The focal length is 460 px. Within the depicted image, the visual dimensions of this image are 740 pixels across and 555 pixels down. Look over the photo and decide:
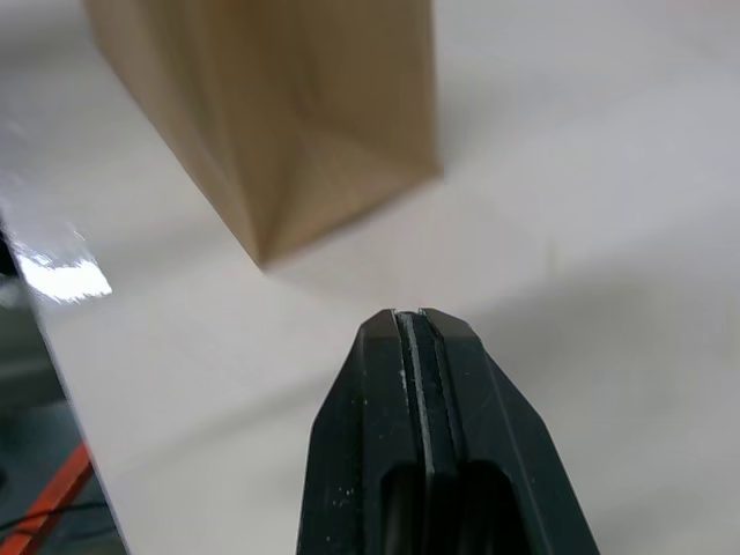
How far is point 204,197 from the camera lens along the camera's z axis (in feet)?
0.756

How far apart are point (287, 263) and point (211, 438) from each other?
8.2cm

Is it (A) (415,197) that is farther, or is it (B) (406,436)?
(A) (415,197)

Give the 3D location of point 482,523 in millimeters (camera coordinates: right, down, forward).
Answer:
(16, 33, 60)

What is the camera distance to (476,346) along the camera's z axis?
75 mm

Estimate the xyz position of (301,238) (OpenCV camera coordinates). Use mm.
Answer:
(-30, -18, 215)

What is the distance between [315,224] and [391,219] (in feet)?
0.120

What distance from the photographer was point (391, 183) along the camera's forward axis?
22.7 centimetres

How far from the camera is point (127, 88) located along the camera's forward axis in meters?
0.282

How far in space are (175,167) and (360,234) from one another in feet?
0.363

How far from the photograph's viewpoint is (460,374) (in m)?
0.068

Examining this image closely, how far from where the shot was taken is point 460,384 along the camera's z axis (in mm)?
66

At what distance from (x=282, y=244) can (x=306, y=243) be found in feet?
0.037

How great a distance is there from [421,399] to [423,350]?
0.010 m

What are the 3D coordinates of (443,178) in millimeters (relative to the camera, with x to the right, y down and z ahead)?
(39, -49, 226)

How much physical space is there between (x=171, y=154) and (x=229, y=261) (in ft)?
0.270

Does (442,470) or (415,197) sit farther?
(415,197)

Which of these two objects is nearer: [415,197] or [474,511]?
[474,511]

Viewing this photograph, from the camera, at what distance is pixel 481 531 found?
0.199ft

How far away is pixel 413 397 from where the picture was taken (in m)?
0.065

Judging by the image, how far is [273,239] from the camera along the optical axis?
0.214 meters
